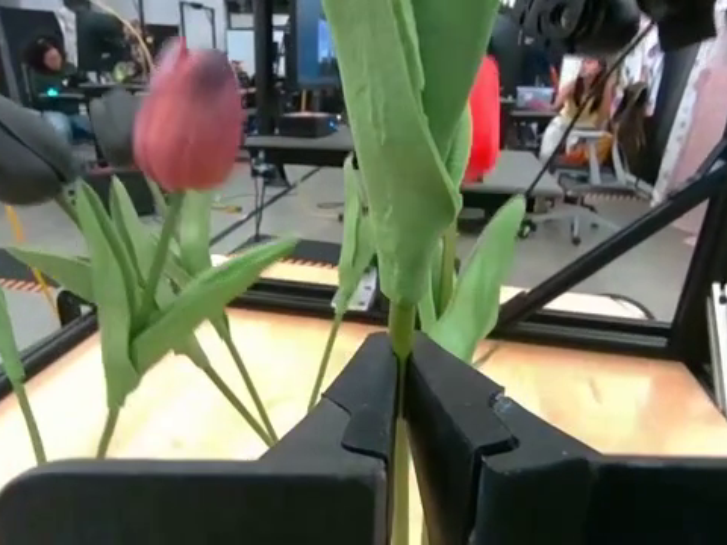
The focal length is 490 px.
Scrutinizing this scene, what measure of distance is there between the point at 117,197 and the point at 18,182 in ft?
0.11

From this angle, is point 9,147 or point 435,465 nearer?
point 435,465

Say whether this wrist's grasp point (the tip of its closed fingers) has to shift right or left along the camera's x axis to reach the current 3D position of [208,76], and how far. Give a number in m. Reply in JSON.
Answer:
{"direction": "left", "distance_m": 0.055}

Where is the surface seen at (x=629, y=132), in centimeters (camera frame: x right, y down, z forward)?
(200.5, -105.7, 375.9)

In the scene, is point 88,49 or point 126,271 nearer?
point 126,271

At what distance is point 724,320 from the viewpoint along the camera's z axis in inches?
21.86

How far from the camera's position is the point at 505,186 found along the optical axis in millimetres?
1158

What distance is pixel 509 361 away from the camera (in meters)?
0.60

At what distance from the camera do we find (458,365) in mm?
86

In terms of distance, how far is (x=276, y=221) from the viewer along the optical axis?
12.606 ft

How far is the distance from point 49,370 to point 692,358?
29.50 inches

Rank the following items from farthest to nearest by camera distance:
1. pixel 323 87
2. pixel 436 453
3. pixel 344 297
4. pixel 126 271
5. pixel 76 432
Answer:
1. pixel 323 87
2. pixel 76 432
3. pixel 344 297
4. pixel 126 271
5. pixel 436 453

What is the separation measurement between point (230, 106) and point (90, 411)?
1.428ft

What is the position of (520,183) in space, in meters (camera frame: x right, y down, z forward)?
(0.374, -0.212, 1.189)

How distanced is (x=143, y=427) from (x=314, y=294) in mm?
311

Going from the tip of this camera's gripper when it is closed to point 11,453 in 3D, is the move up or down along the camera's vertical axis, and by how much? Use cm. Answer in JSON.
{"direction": "down", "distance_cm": 14.0}

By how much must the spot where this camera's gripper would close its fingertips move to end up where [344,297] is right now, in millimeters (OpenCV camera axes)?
(-19, -4, 210)

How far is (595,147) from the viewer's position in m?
3.60

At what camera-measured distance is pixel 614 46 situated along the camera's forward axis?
0.39 m

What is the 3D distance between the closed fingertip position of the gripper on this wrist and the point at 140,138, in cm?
11.2

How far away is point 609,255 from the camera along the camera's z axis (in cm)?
57.6

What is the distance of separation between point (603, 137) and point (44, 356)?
3868 mm

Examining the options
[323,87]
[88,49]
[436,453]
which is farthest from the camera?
[88,49]

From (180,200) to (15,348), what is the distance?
0.15m

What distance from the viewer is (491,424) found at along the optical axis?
0.07 metres

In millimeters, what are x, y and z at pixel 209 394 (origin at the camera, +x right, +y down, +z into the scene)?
(-163, 129, 512)

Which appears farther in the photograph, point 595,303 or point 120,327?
point 595,303
